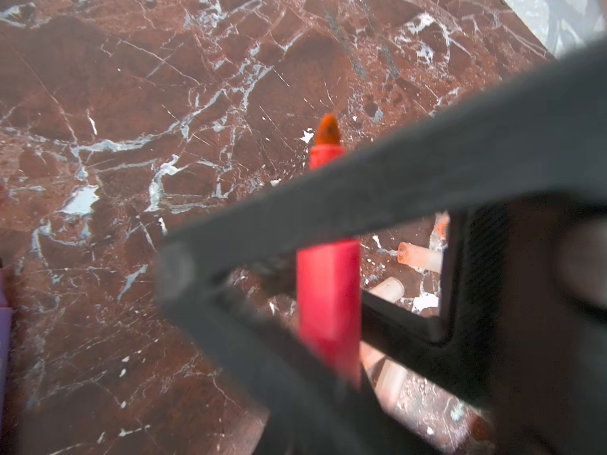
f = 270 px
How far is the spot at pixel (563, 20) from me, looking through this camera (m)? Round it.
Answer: Close to 0.37 meters.
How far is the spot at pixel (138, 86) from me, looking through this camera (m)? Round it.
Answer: Close to 0.21 meters.
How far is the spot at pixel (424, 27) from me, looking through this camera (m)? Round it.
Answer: Close to 0.30 meters.
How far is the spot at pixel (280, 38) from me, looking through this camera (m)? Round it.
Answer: Close to 0.25 meters.
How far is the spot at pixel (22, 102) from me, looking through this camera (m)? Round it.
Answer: Close to 0.19 meters.
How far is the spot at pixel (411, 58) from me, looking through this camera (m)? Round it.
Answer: Close to 0.28 meters.
